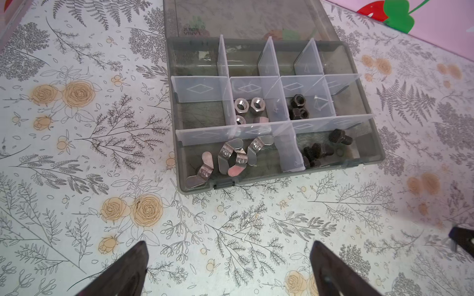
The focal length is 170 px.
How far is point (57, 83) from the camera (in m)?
0.232
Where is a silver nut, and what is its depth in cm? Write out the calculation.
Pixel: (257, 105)
Edge pixels: (257, 97), (257, 115)
Size in pixels = 115 - 97 = 18 px
Physical size ≈ 2.8 cm
Depth = focal length * physical size / size in pixels = 170 * 2.8 / 18 = 26.4 cm
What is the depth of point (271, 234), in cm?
23.5
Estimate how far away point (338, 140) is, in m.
0.271
